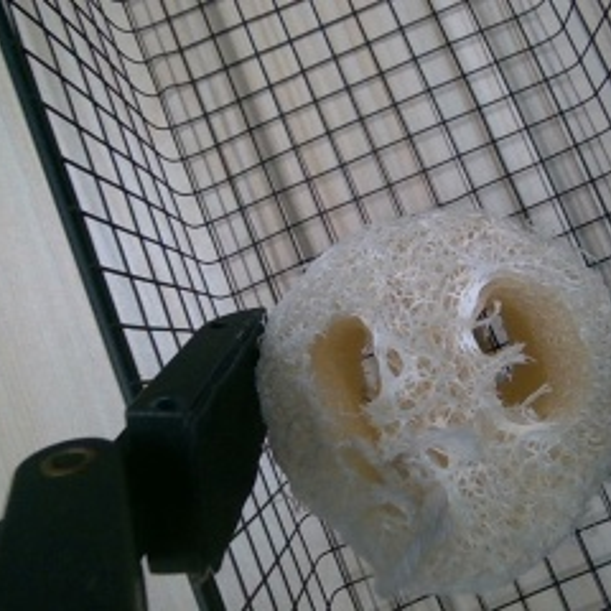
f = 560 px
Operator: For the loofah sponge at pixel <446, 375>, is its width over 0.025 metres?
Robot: yes
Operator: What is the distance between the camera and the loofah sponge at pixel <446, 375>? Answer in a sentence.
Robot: From where the picture was taken, the loofah sponge at pixel <446, 375> is about 7.9 centimetres away.
